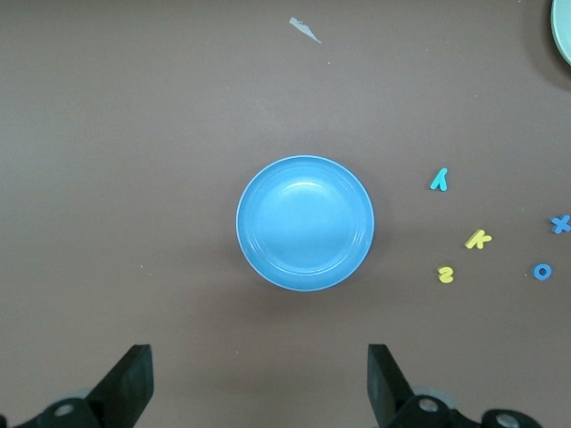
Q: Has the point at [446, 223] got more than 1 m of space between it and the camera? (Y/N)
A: N.
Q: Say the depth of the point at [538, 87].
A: 0.509 m.
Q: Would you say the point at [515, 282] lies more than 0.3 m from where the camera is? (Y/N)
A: Y.
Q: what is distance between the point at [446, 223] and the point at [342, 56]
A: 0.285 m.
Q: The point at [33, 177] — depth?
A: 0.558 m.
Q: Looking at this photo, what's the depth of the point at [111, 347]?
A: 0.589 m.
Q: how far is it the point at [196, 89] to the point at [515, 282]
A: 0.555 m.
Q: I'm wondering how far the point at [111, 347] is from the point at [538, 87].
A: 0.756 m.
